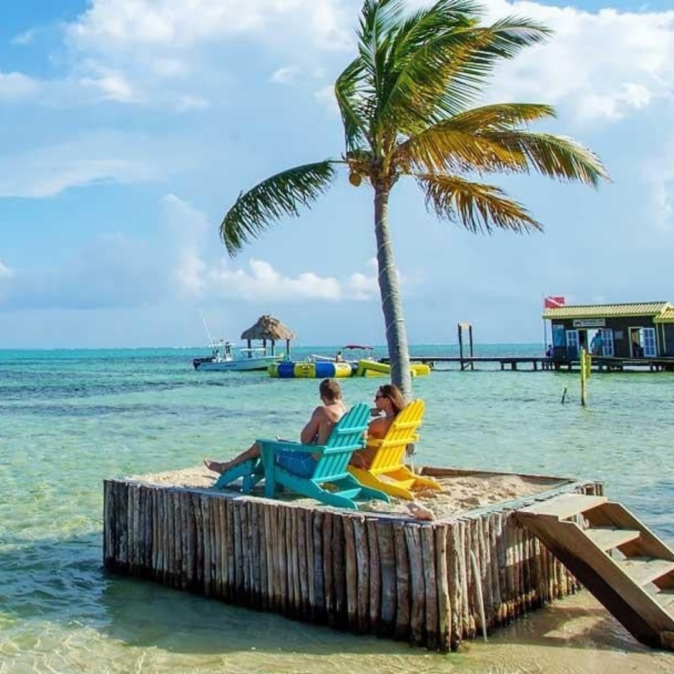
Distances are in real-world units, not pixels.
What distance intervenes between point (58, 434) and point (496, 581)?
696 inches

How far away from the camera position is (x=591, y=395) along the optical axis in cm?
3081

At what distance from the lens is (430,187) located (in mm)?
10219

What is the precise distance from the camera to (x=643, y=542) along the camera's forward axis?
650 centimetres

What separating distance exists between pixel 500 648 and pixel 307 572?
1486 millimetres

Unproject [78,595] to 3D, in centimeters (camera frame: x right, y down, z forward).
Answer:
(-230, 230, 720)

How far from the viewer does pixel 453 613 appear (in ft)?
18.0

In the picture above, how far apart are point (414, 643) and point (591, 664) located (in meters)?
1.17

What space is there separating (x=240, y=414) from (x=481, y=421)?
831cm

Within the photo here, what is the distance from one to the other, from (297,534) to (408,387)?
359 cm

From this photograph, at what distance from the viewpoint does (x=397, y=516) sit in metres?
5.79

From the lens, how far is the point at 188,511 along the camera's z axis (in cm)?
687

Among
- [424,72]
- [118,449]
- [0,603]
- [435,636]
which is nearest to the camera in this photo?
[435,636]

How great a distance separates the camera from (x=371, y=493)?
7523mm

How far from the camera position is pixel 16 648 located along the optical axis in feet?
19.7

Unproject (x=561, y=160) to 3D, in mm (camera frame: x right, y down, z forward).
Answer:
(2647, -2081, 9484)

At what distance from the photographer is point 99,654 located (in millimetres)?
5809

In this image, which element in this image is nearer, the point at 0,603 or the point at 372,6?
the point at 0,603

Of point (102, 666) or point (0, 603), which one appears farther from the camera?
point (0, 603)

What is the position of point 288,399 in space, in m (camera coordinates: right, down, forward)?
(-2.06, 2.62, 33.97)

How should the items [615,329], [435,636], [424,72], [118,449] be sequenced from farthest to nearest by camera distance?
[615,329] → [118,449] → [424,72] → [435,636]

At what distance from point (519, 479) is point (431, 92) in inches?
179

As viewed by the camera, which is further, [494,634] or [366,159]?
[366,159]
